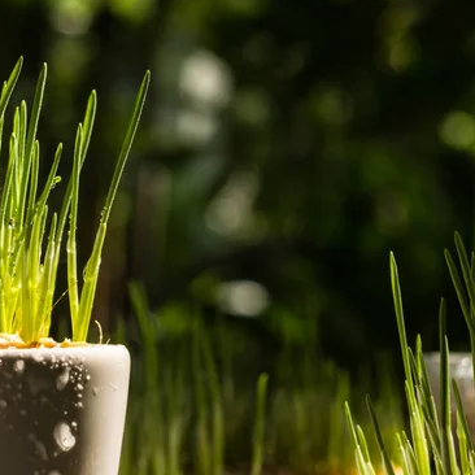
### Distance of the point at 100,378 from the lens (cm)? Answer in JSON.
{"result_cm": 32.9}

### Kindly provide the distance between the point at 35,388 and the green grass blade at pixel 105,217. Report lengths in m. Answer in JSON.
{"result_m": 0.050}

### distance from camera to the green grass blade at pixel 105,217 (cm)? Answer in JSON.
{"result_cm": 35.2}

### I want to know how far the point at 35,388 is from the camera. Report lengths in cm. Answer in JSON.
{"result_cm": 32.1}

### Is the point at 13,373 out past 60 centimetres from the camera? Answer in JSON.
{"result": false}

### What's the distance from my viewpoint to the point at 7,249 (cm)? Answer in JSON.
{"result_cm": 35.4}

